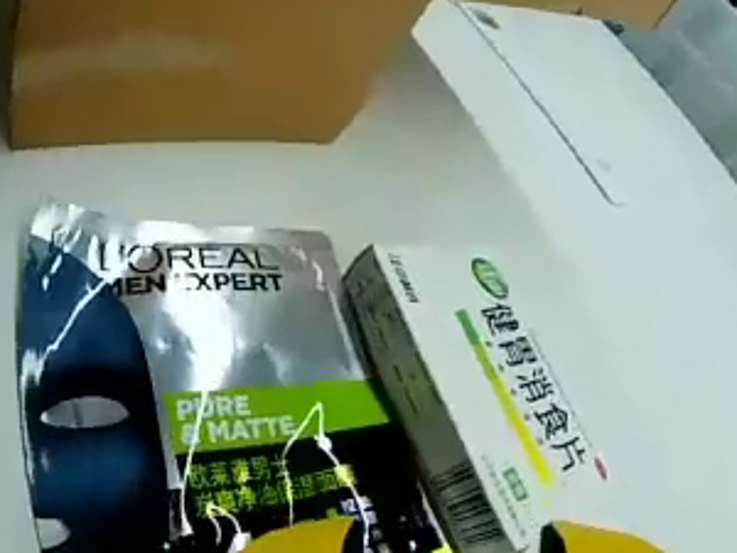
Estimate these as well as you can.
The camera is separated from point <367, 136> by 10.5 inches.
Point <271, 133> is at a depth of 8.8 inches.
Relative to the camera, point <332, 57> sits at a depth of 7.7 inches.
